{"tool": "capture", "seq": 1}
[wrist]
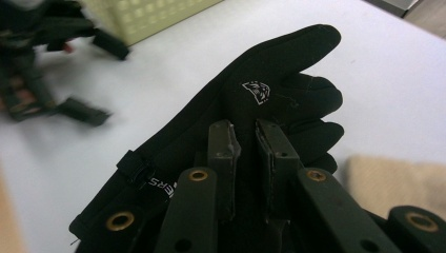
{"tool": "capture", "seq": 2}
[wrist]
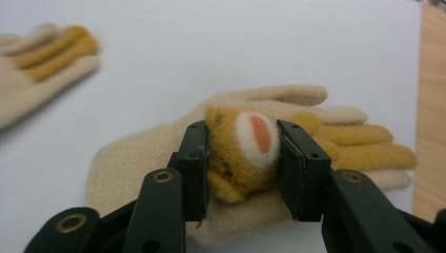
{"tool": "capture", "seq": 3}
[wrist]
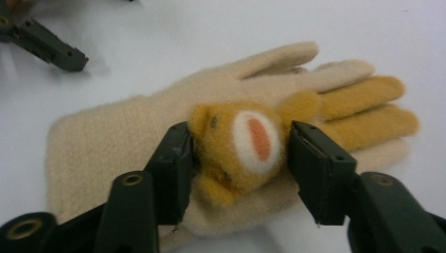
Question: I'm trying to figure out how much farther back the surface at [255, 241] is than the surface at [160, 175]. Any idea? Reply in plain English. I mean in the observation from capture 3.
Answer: The surface at [255, 241] is farther by 5.2 centimeters.

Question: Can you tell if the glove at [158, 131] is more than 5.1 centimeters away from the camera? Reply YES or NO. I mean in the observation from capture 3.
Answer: YES

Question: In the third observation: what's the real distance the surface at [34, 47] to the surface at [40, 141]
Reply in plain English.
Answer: roughly 6.3 centimeters

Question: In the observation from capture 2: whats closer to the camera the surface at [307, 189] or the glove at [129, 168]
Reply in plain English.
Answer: Closer: the surface at [307, 189]

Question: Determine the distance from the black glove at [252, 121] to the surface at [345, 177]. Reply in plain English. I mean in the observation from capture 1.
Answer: Estimated: 13.5 centimeters.

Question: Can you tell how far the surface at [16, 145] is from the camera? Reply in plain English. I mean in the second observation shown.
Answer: About 16.5 centimeters.

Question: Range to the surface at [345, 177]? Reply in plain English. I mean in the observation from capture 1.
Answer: Roughly 19.8 centimeters.

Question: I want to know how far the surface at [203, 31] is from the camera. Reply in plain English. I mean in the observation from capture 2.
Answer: The surface at [203, 31] sits about 23.7 centimeters away.

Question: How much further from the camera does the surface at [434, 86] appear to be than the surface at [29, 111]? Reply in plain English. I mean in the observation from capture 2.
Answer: By about 3.5 centimeters.

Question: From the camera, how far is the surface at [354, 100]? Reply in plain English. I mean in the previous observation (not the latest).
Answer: Approximately 19.7 centimeters.

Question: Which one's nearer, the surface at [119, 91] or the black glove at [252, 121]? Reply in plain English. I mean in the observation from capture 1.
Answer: It's the black glove at [252, 121].

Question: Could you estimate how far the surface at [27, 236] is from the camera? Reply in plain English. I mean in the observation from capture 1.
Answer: It's roughly 17.8 centimeters from the lens.

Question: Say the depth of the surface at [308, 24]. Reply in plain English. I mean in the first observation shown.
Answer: Estimated at 32.0 centimeters.

